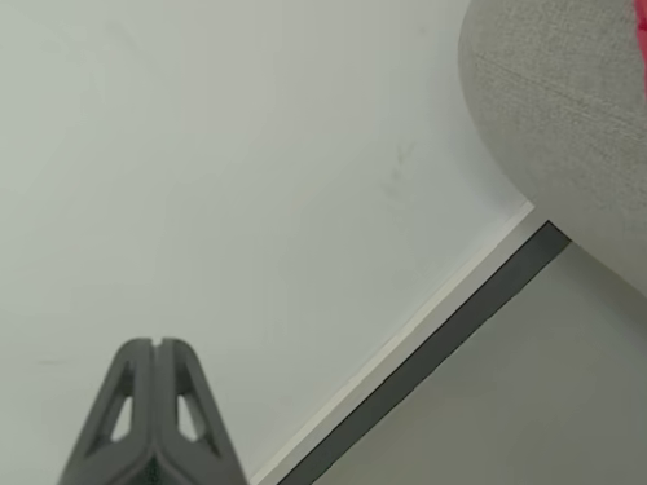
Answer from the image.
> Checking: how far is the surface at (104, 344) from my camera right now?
24.9in
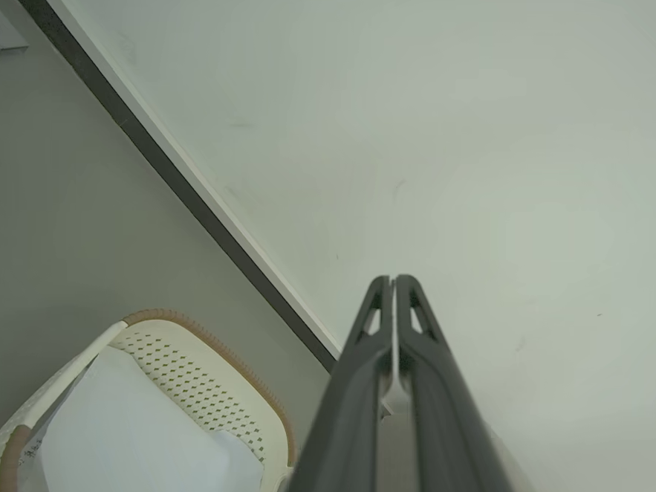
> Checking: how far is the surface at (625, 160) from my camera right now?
19.1in
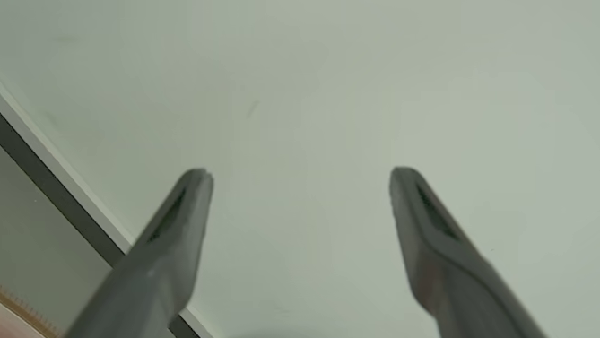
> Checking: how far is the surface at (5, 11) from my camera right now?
21.6in
